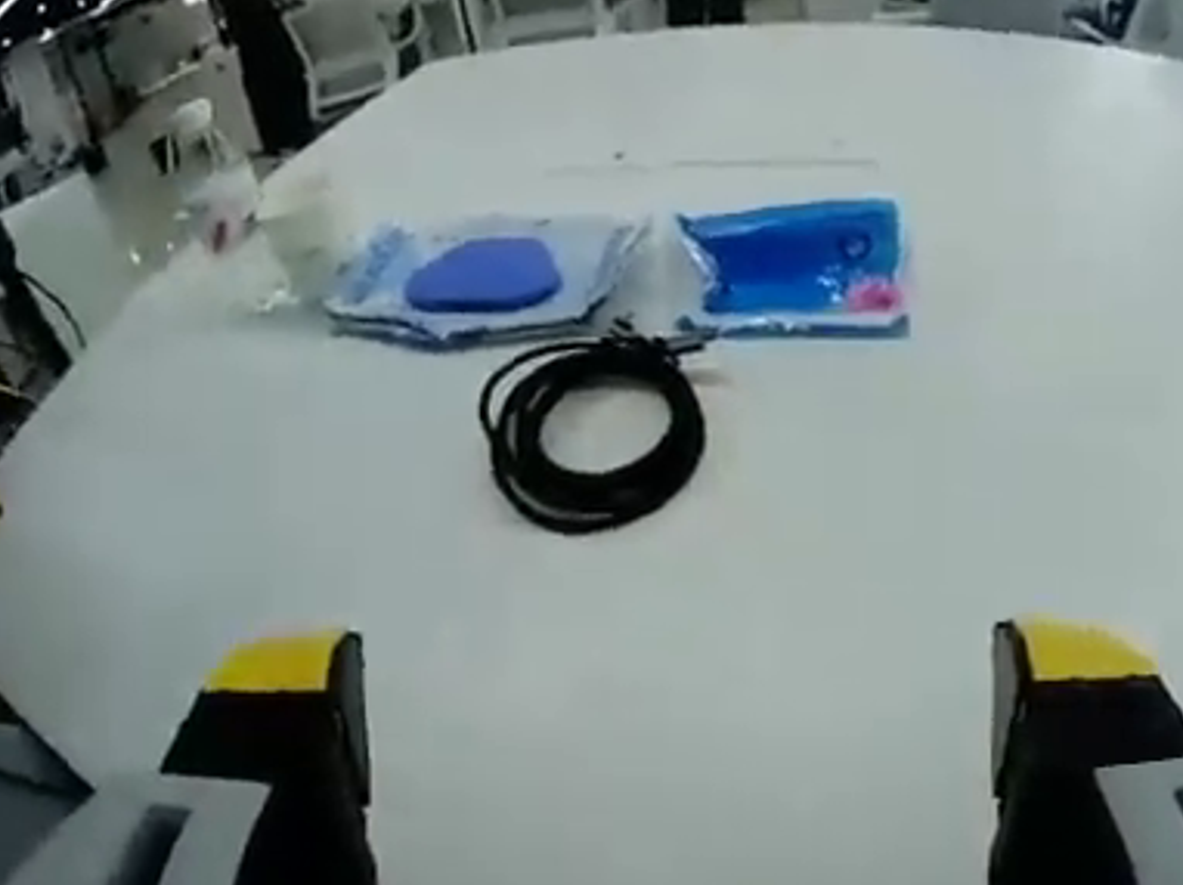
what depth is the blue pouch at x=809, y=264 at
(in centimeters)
Around 36.9 centimeters.

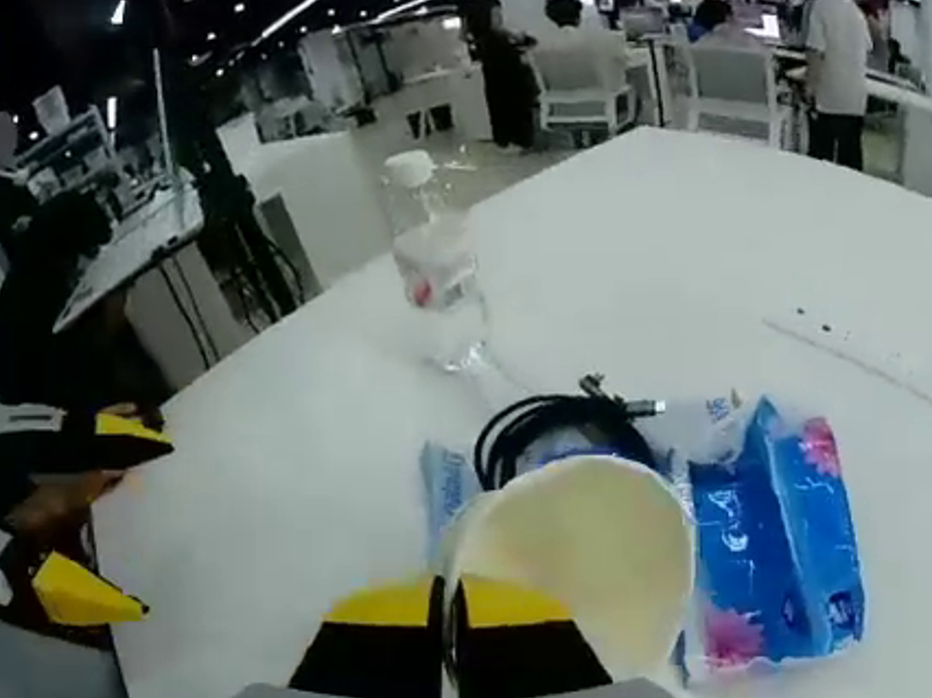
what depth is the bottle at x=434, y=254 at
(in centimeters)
Around 31.2 centimeters.

